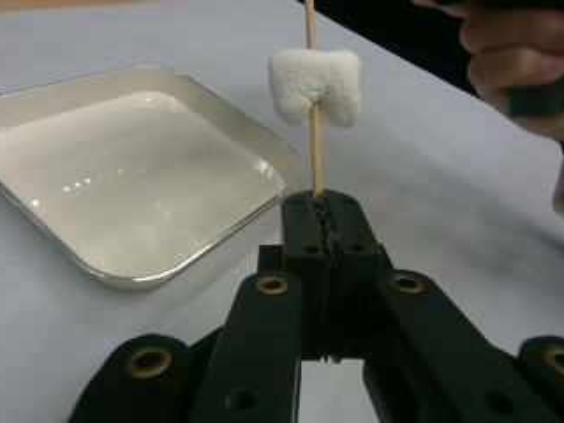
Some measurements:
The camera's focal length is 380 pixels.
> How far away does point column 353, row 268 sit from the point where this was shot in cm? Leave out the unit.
7.8
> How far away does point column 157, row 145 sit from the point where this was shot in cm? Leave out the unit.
24.7
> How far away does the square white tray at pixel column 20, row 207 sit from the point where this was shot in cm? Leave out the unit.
16.7
